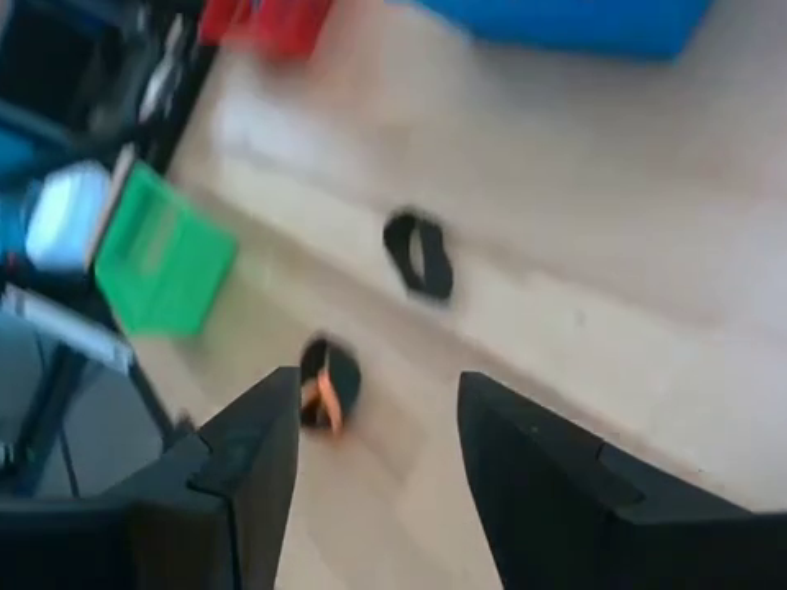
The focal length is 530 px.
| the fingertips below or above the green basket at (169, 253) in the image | below |
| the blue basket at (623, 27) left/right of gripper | right |
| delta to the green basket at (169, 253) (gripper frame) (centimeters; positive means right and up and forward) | (-13.3, -5.2, 28.8) |
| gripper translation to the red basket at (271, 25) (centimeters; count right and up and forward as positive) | (-5.8, 10.9, 34.8) |
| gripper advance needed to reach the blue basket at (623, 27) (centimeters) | 12.5 |
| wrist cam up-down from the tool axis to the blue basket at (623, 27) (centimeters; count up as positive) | 8.2 |
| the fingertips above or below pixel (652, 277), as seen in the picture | below |
